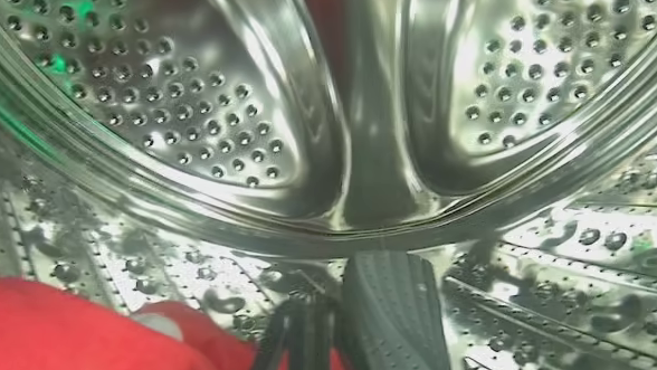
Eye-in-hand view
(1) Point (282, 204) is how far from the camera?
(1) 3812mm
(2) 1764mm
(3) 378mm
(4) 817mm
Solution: (3) 378mm
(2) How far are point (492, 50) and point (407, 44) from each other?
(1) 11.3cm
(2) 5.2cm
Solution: (2) 5.2cm
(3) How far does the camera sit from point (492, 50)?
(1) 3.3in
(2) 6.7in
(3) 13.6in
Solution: (3) 13.6in
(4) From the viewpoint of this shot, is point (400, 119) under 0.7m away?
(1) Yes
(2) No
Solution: (1) Yes
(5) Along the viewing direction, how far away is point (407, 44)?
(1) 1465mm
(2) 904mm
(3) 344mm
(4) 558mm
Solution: (3) 344mm
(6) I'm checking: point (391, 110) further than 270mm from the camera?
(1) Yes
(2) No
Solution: (1) Yes
